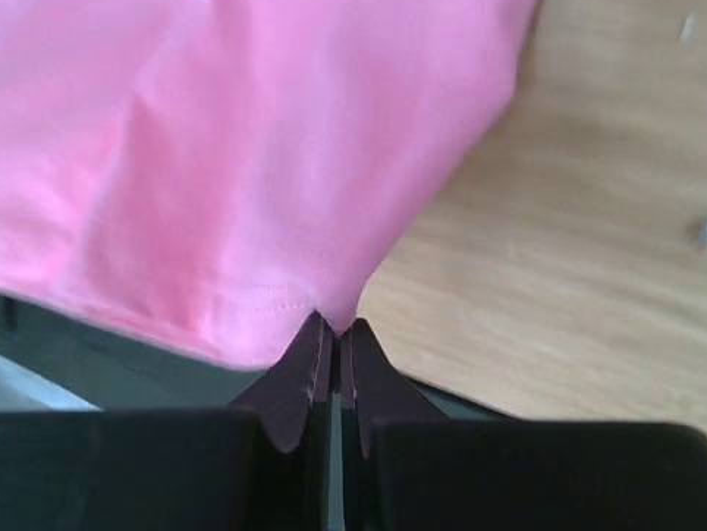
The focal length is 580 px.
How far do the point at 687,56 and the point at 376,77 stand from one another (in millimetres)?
90

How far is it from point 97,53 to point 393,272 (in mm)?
145

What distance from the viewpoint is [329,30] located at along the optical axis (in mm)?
192

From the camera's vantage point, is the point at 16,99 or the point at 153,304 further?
the point at 16,99

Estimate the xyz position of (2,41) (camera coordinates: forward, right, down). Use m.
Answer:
(0.232, -0.145, -0.092)

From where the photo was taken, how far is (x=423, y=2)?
0.176 meters

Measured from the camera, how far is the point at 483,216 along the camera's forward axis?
0.199 m

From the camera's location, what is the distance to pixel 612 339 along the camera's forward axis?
19.6 centimetres

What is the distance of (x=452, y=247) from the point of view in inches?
8.21

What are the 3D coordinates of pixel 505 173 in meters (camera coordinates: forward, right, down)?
(0.190, 0.050, -0.030)

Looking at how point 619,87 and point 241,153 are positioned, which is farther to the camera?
point 241,153

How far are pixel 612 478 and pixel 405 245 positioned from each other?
0.185 meters

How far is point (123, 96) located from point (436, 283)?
0.139 metres

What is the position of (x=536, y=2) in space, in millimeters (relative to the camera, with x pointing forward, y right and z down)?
(167, 53, -77)

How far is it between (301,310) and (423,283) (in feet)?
0.242

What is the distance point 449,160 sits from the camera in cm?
18.6

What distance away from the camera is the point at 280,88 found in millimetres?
204

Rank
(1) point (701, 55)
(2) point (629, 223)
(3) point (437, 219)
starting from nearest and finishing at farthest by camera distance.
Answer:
(1) point (701, 55)
(2) point (629, 223)
(3) point (437, 219)

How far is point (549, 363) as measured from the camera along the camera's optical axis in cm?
20.9

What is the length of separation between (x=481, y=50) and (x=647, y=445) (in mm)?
160

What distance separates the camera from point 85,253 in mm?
191

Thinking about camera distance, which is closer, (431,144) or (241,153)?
(431,144)

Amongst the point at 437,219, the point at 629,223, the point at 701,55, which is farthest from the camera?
the point at 437,219
